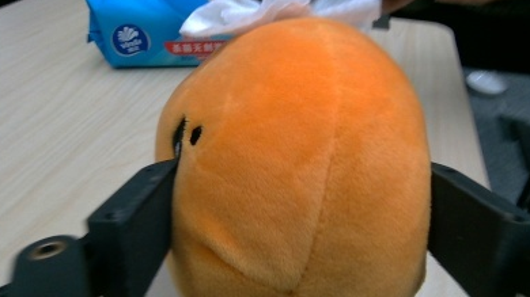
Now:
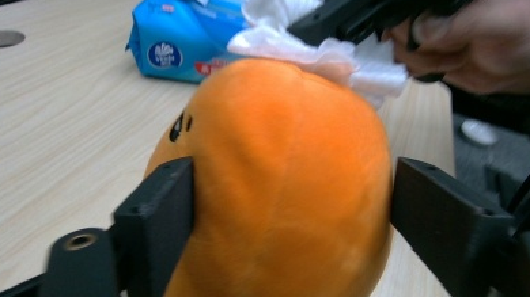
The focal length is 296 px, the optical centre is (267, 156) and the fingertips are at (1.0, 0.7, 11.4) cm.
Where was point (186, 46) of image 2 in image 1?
[151, 26]
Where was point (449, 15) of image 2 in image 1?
out of view
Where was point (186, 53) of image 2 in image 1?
[153, 33]
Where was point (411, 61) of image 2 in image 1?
out of view
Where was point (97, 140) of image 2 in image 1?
[68, 142]
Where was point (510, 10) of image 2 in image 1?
out of view
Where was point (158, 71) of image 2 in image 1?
[127, 60]
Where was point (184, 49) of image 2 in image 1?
[149, 29]
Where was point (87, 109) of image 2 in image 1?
[55, 111]
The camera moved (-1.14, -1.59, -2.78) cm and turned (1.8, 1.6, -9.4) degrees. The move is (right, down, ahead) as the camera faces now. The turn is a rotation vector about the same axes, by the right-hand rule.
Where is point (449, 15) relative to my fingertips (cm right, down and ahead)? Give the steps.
Same point in image 1: out of view, so can't triangulate
Estimated depth ≈ 14.2 cm
Right of the camera = (x − centre x) × depth ÷ focal length = (449 − 267) × 14.2 ÷ 296 = 8.7 cm
Down from the camera = (y − centre y) × depth ÷ focal length = (15 − 156) × 14.2 ÷ 296 = -6.8 cm
From the fingertips = (right, down, depth) − fingertips = (8.7, -6.8, 14.2) − (1.0, 0.7, 11.4) = (7.7, -7.5, 2.8) cm
Is that point where the fingertips would close? no
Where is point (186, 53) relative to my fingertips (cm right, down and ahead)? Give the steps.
Same point in image 1: (153, 33)
Lens distortion: small
Without the rotation = (153, 33) rotated by (-1.8, -1.6, 9.4) degrees = (166, 25)
Disparity in y = 25 − 53 = -28 px
Pixels from centre = 25 − 156 = -131 px
Depth = (focal length × move down − pixels from centre × move ahead) ÷ disparity = (296 × (-1.59) − (-131) × (-2.78)) ÷ (-28) = (-470.64 − 364.18) ÷ (-28) = -834.82 ÷ (-28) = 29.8 cm
Right of the camera = (x − centre x) × depth ÷ focal length = (186 − 267) × 29.8 ÷ 296 = -8.2 cm
Down from the camera = (y − centre y) × depth ÷ focal length = (53 − 156) × 29.8 ÷ 296 = -10.4 cm
From the fingertips = (right, down, depth) − fingertips = (-8.2, -10.4, 29.8) − (1.0, 0.7, 11.4) = (-9.2, -11.1, 18.4) cm
Is that point where the fingertips would close? no
